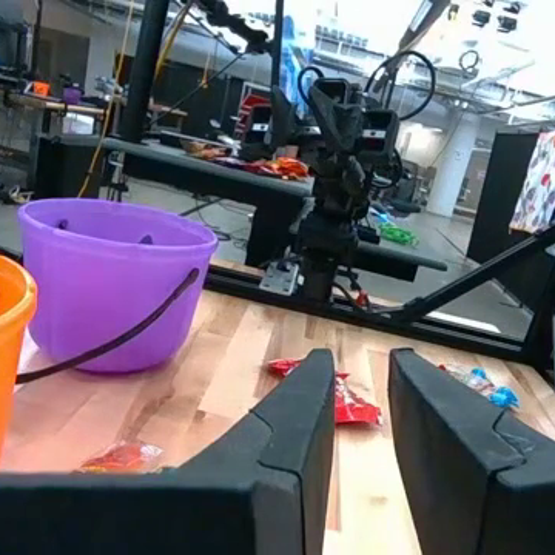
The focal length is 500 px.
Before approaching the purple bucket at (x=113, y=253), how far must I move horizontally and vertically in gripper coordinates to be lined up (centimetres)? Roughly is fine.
left: 18 centimetres, down: 6 centimetres
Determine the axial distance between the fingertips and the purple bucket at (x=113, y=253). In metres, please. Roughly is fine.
~0.29 metres
